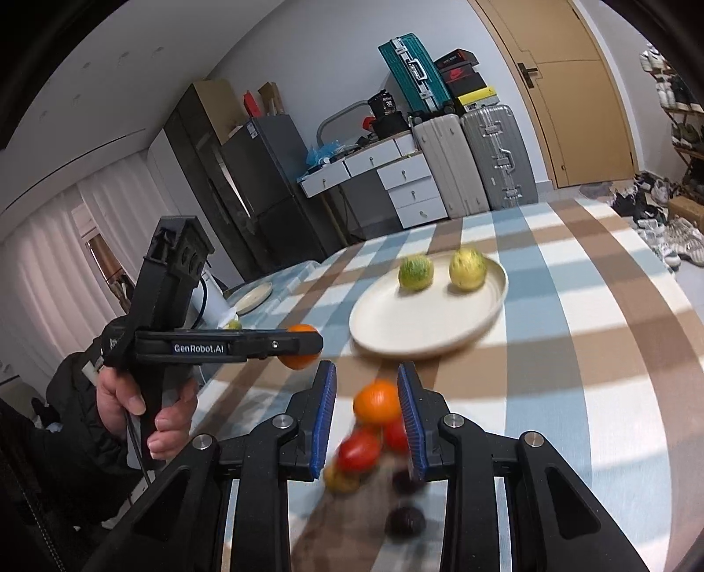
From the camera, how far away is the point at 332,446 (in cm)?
21.9

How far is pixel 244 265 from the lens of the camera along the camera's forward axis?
9.528 feet

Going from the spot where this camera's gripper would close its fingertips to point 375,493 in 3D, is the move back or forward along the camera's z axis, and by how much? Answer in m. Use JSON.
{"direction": "forward", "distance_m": 0.036}

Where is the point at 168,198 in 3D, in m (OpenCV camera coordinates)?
(-2.536, -1.382, 2.614)

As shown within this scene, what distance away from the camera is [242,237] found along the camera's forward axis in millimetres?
2643

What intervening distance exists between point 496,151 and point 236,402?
1.757m

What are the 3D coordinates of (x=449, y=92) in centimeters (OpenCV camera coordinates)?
(55.2, -138.7, 129.2)

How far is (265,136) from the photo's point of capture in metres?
1.778

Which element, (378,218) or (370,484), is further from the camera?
(378,218)

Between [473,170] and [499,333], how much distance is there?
1607mm

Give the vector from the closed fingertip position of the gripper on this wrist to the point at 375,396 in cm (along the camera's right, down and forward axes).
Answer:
(0.8, 3.4, 7.2)

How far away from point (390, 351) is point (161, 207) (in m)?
3.764

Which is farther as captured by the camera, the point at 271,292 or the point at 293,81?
the point at 293,81

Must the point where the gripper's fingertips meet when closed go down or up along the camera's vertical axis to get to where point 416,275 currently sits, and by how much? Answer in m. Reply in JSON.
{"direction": "up", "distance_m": 0.076}

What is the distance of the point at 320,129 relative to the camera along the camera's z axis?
79.52 inches

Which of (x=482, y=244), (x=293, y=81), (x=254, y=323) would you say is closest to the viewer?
(x=482, y=244)

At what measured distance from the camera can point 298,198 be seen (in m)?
2.050

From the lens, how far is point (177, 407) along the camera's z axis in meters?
0.165

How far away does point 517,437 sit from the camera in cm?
15.3

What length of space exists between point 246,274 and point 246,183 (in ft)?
3.965

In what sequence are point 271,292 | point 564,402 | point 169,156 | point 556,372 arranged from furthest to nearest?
1. point 169,156
2. point 271,292
3. point 556,372
4. point 564,402

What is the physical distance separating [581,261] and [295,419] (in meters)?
0.364

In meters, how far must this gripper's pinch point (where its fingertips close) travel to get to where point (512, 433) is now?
0.122

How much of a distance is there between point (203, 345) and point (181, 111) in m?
3.234

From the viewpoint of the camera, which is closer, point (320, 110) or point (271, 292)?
point (271, 292)

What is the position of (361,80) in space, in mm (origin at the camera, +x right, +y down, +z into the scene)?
(-32, -1863, 1673)

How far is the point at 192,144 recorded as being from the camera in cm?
205.0
